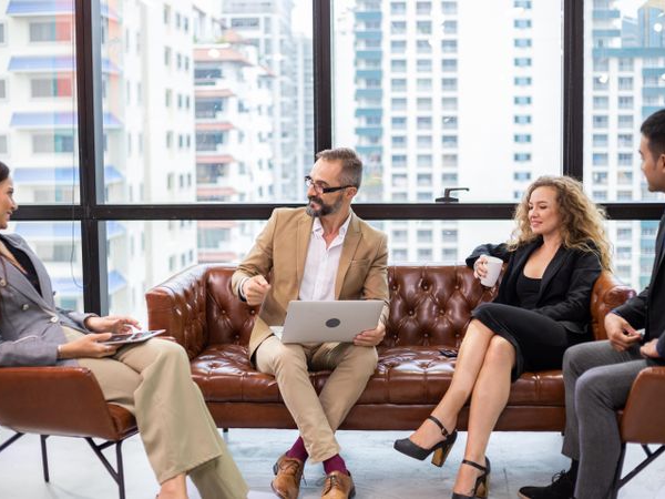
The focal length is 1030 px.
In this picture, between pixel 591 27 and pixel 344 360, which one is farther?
pixel 591 27

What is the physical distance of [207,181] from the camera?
5658mm

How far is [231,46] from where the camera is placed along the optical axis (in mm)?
5593

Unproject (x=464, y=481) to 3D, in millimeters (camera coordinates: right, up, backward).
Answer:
(517, -906, -4040)

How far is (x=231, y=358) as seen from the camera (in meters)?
4.67

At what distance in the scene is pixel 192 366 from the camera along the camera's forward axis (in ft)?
14.6

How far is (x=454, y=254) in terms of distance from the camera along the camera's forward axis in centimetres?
558

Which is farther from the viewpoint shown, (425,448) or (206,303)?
(206,303)

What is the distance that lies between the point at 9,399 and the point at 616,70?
3.48 m

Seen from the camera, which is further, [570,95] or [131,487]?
[570,95]

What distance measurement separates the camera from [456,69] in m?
5.50

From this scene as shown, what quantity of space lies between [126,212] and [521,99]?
2.21 meters

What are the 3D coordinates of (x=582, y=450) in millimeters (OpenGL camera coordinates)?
(920, -740, -3813)

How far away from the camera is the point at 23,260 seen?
159 inches

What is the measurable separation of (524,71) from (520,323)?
5.66 ft

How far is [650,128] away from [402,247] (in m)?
1.94

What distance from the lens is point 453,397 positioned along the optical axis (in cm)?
416

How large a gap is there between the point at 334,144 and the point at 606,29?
5.07ft

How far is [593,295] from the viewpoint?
4526mm

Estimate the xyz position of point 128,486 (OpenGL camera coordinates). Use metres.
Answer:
(-0.86, -0.99, -4.32)

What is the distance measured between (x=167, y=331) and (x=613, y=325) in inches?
73.5
